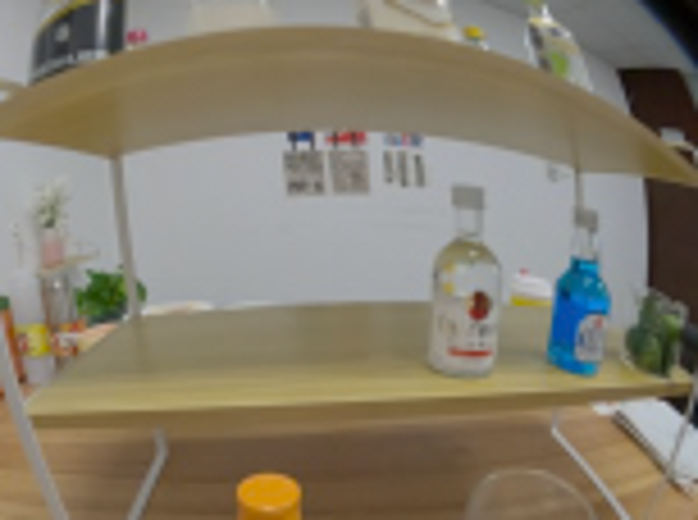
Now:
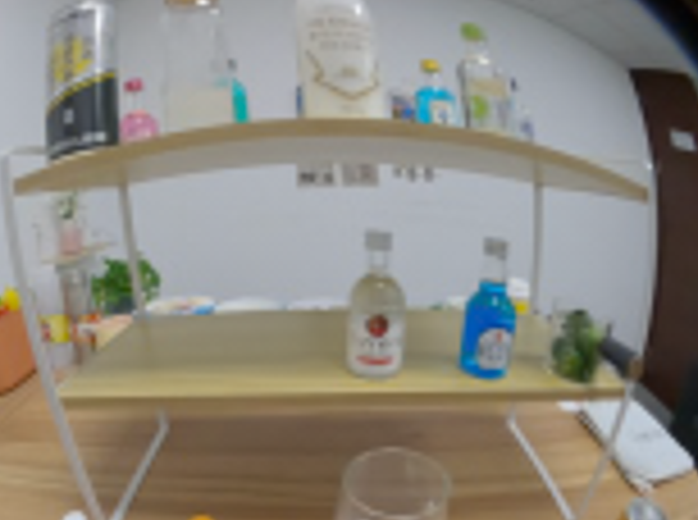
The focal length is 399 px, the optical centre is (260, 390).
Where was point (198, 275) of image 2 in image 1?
[185, 290]
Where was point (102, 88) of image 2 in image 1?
[108, 9]
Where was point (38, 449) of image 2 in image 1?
[13, 478]
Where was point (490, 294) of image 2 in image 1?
[582, 273]
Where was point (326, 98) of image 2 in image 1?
[402, 20]
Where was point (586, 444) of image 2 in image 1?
[629, 448]
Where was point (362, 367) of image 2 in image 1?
[454, 362]
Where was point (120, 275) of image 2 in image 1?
[105, 288]
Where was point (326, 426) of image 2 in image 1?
[356, 444]
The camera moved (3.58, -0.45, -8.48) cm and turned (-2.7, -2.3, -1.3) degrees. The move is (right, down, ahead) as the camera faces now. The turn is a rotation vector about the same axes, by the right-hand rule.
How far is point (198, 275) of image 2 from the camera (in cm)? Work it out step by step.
In image 1: (185, 290)
Lens distortion: small
Corrected for the turn = (185, 290) rotated by (2.7, 2.3, 1.3) degrees = (203, 269)
Shift in y = 269 - 275 = -6 px, too small to triangulate
Estimated depth ~ 205.2 cm
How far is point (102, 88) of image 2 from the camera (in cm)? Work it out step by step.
In image 1: (108, 9)
Lens distortion: too large to triangulate
Estimated depth ~ 19.4 cm
